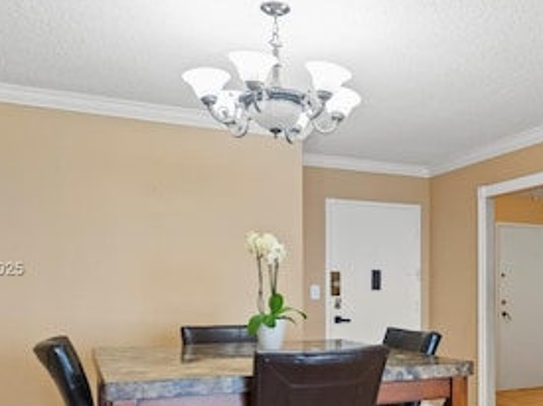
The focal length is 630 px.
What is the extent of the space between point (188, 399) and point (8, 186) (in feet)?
7.94

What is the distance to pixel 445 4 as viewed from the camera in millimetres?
2539

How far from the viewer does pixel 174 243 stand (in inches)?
167

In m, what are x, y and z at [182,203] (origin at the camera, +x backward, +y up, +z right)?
(-4.29, -0.02, -0.54)

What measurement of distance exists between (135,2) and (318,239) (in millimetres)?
2938

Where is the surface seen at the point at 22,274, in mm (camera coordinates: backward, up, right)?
(-3978, -436, -1388)

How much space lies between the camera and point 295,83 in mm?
3636

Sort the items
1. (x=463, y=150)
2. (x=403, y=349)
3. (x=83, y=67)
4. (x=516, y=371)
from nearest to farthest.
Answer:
(x=403, y=349) < (x=83, y=67) < (x=463, y=150) < (x=516, y=371)

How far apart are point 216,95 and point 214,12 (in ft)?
1.21

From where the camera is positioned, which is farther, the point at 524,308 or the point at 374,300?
the point at 524,308

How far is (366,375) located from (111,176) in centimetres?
263

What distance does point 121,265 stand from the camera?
414 cm

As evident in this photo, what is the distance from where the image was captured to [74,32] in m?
3.17

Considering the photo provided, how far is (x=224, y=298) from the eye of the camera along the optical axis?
4.27m

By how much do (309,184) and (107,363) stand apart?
124 inches

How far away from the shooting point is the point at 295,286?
4464 millimetres

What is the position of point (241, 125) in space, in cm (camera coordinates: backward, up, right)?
(-291, 34, -11)

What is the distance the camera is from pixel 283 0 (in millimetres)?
2637

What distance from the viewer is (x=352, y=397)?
1.98 m

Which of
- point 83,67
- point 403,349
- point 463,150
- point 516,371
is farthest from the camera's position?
point 516,371

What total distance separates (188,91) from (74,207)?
3.23 ft

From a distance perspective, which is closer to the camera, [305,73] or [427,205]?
[305,73]

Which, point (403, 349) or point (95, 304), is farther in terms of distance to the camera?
point (95, 304)
